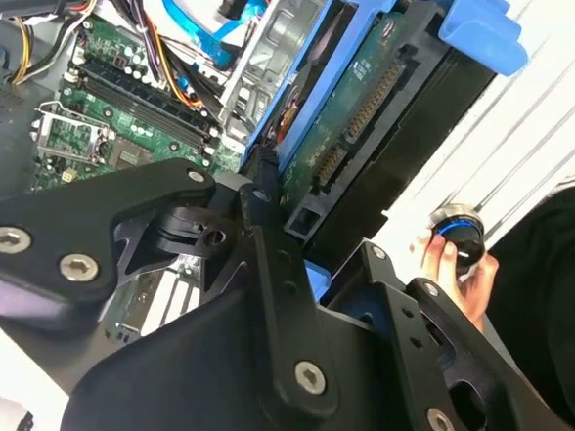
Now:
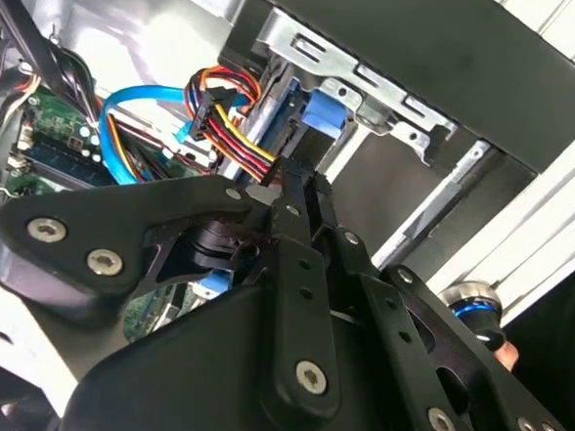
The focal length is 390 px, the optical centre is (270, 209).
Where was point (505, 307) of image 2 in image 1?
[487, 230]
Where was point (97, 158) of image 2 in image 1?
[137, 76]
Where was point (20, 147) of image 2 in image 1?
[75, 62]
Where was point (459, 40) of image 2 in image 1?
out of view
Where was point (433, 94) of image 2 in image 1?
out of view
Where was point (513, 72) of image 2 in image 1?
out of view
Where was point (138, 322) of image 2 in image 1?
hidden
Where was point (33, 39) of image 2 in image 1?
out of view
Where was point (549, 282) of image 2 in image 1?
[525, 206]
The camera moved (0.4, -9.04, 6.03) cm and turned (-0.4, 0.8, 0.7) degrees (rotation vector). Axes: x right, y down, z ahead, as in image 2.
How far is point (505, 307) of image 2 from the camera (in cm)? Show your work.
In image 1: (487, 230)
Lens distortion: small
Corrected for the turn = (487, 230) rotated by (0.4, -0.8, -0.7) degrees = (480, 225)
Shift in y = 225 − 307 = -82 px
Pixels from centre = 225 − 209 = 16 px
Depth = (focal length × move down − pixels from centre × move ahead) ÷ shift = (390 × (-9.04) − 16 × 6.03) ÷ (-82) = (-3525.6 − 96.48) ÷ (-82) = -3622.08 ÷ (-82) = 44.2 cm
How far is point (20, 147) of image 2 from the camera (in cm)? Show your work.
In image 1: (75, 62)
Lens distortion: small
Corrected for the turn = (75, 62) rotated by (0.4, -0.8, -0.7) degrees = (66, 60)
Shift in y = 60 − 147 = -87 px
Pixels from centre = 60 − 209 = -149 px
Depth = (focal length × move down − pixels from centre × move ahead) ÷ shift = (390 × (-9.04) − (-149) × 6.03) ÷ (-87) = (-3525.6 − (-898.47)) ÷ (-87) = -2627.13 ÷ (-87) = 30.2 cm
